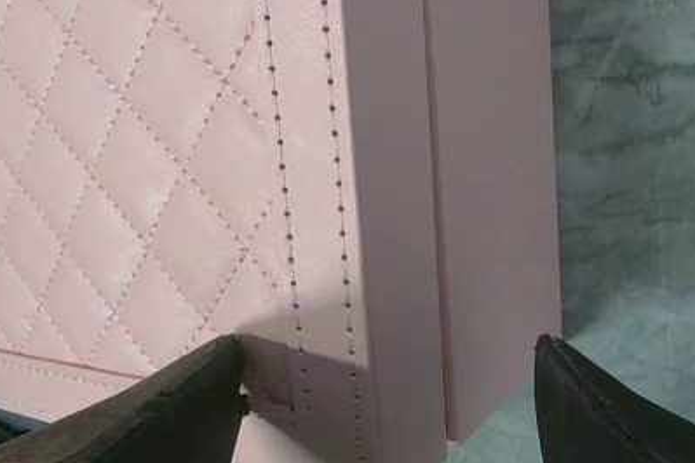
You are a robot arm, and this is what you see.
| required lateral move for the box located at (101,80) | left |
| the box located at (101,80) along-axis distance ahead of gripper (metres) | 0.050 |
